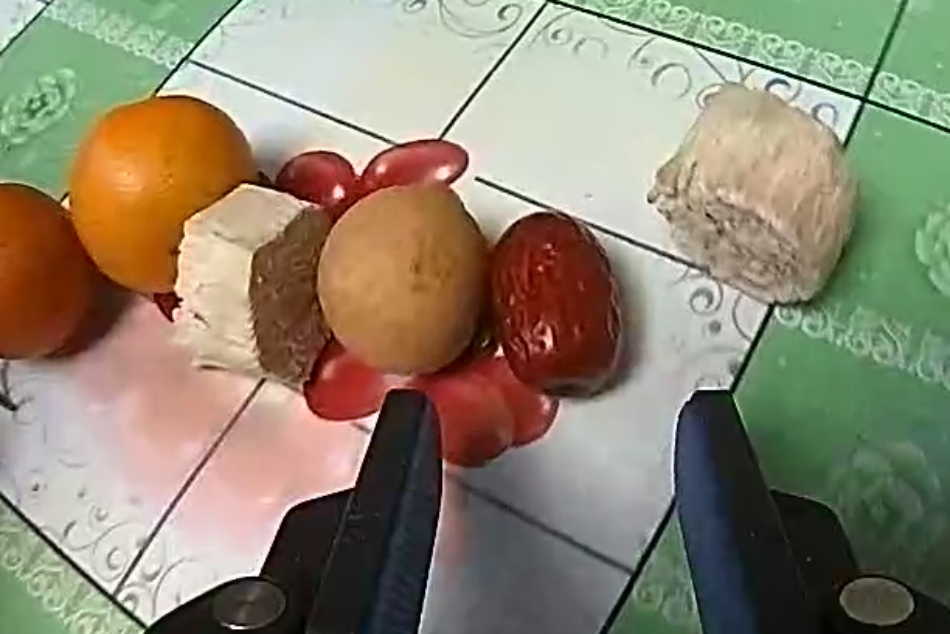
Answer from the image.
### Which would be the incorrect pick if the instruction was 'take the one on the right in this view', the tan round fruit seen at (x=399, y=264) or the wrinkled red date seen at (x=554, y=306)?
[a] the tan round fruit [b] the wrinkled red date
a

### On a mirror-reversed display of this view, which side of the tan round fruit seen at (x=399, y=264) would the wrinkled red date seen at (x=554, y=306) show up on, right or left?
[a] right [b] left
b

